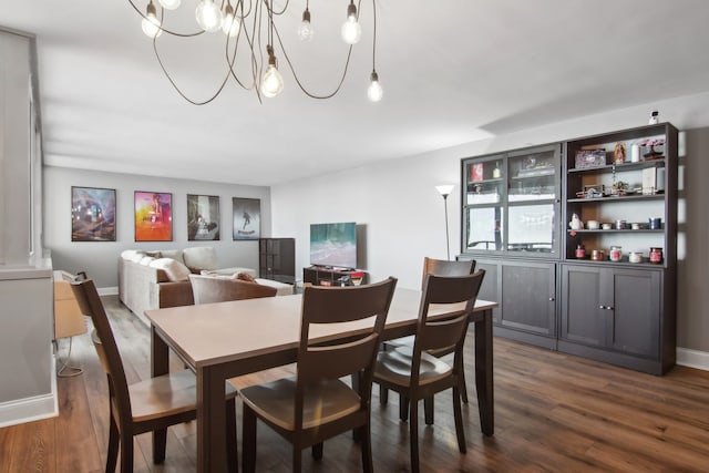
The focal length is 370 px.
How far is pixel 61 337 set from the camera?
10.2ft

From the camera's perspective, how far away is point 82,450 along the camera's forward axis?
6.48 feet

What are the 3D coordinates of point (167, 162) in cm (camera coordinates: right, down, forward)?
(-301, -120, 602)

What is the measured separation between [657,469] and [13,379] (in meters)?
3.60

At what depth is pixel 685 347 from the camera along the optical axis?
3.26 meters

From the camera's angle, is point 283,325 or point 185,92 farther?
point 185,92

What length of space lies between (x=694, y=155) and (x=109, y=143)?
6.31 metres

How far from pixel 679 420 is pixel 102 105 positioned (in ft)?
16.5

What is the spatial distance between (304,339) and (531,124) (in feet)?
12.4

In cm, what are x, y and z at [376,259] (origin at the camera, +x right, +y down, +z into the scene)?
(35, 38, 608)

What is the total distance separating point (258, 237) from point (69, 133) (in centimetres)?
474

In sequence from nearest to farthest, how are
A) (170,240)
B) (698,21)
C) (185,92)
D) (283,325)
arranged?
(283,325) < (698,21) < (185,92) < (170,240)

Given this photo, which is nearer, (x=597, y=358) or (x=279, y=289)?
(x=597, y=358)

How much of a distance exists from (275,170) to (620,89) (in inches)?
205

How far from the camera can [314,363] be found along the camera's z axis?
1333mm

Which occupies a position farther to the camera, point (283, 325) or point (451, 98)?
point (451, 98)

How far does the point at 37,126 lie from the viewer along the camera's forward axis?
394cm

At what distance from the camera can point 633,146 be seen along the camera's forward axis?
334cm

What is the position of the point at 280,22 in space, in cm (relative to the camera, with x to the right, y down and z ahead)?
(-41, -120, 210)

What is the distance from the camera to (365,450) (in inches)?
62.0

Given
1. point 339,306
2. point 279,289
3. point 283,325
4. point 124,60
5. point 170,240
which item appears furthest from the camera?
point 170,240

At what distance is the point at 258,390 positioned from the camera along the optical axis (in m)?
1.64

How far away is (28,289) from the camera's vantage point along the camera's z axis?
2311mm
